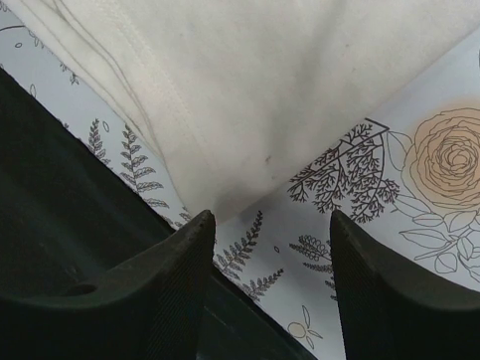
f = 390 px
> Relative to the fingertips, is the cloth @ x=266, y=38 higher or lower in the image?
higher
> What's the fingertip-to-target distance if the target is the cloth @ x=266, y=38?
2.7 in
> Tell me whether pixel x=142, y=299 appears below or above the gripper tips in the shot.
below
